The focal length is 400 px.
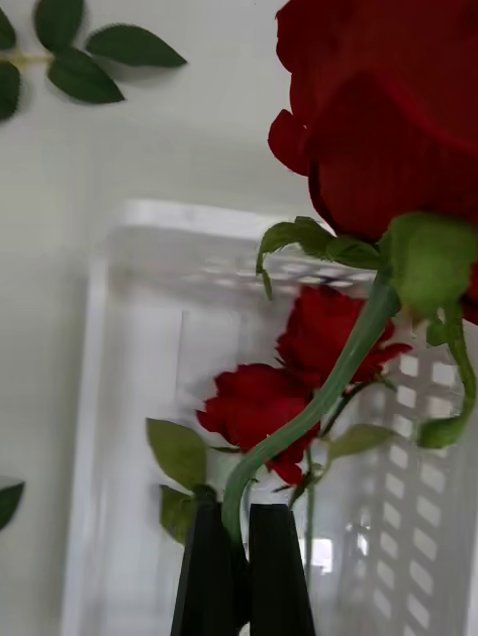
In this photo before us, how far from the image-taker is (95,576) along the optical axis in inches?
12.21

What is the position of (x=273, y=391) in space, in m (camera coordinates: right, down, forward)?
(0.023, 0.050, 0.270)

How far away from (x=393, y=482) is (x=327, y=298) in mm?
175

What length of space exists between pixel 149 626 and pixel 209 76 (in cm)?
45.3

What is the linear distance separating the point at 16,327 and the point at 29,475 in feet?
0.392

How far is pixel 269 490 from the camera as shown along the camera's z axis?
12.97 inches

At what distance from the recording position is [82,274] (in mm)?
312

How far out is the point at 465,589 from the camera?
0.854 ft

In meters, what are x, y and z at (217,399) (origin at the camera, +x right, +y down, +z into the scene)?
(-0.015, 0.059, 0.288)

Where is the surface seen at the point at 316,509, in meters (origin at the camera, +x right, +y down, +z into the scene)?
(0.066, 0.164, 0.338)

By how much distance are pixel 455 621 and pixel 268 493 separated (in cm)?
14.9

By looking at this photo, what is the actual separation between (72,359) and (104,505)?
119mm

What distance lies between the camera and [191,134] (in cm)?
32.0

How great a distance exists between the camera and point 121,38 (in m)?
0.303

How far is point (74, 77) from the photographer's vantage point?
300mm

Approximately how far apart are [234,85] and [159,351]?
22.6 centimetres

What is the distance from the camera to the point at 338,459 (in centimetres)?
33.8

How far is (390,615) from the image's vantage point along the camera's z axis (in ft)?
1.053
